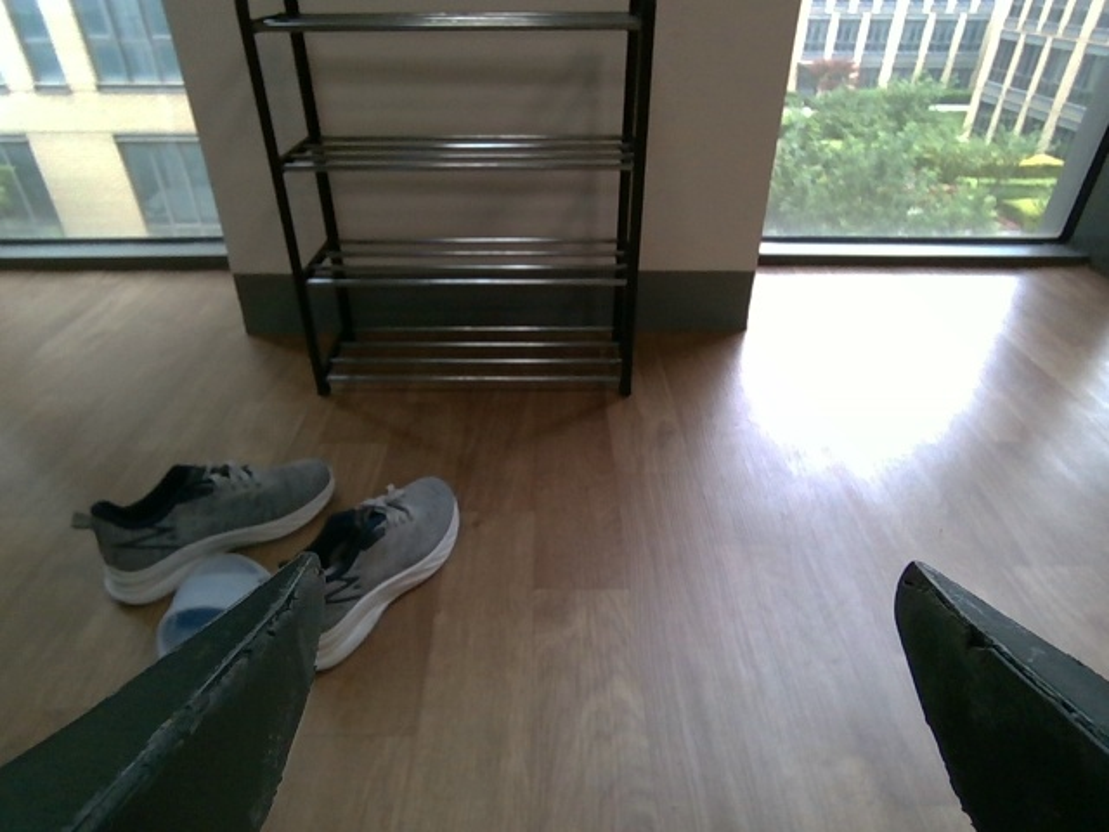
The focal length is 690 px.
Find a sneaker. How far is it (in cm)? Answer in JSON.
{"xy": [383, 546], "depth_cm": 68.0}
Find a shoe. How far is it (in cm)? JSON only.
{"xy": [214, 510], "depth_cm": 75.5}
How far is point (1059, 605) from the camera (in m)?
0.743
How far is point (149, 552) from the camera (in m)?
0.716
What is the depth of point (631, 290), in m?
1.075
